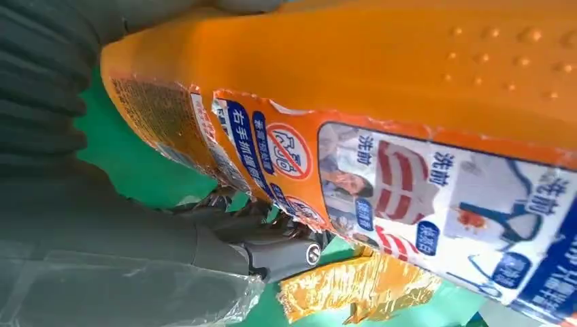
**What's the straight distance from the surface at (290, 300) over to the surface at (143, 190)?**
26.1 centimetres.

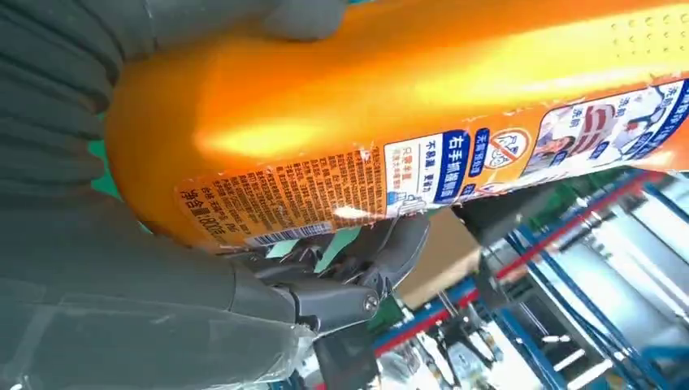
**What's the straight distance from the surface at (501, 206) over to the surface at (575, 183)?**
227.7 centimetres.

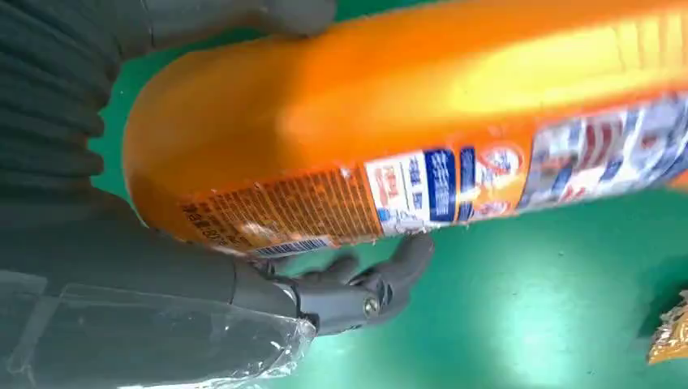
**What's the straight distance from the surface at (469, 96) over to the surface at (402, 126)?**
1.8 centimetres.

